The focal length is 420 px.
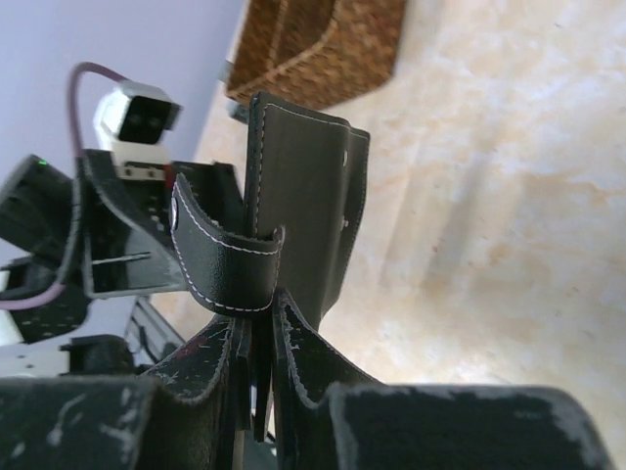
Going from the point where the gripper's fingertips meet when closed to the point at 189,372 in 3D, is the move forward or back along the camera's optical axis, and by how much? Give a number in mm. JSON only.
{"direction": "back", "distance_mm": 73}

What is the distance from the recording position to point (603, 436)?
21.2cm

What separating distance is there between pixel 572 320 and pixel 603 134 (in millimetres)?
105

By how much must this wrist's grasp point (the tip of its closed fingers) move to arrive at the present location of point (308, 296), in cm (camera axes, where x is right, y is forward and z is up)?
(1.6, 2.3, -0.3)

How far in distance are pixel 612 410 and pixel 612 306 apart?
0.049 meters

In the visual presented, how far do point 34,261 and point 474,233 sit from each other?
36.1 cm

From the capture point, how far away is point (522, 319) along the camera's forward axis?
0.254m

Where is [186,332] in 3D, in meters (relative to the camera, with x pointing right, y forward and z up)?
(-0.179, 0.581, -0.137)

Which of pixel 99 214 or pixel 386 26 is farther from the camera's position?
pixel 386 26

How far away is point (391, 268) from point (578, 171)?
137mm

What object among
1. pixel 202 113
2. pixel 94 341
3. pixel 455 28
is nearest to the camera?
pixel 455 28

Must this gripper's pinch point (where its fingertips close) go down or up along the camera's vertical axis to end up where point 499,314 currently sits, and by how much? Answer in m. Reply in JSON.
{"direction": "down", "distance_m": 0.027}

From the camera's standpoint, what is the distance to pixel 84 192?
274mm

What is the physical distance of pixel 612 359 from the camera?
218mm

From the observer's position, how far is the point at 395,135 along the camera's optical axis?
37.3 cm

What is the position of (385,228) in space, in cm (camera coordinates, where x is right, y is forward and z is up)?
(5.8, 35.2, 0.5)

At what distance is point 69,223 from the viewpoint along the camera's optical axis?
12.58 inches

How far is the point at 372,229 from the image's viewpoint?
1.197 ft

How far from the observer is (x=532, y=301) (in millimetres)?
253

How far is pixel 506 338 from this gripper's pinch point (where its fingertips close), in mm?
176

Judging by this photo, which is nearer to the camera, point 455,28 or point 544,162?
point 544,162

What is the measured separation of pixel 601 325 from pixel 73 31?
0.758 m

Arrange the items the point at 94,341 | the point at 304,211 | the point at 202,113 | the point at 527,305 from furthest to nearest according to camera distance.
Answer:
the point at 202,113 → the point at 94,341 → the point at 527,305 → the point at 304,211

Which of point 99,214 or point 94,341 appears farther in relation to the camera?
point 94,341

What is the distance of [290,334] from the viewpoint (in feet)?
0.321

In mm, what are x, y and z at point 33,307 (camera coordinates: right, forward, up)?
(-244, 345, -64)

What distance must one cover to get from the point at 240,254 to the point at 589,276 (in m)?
0.208
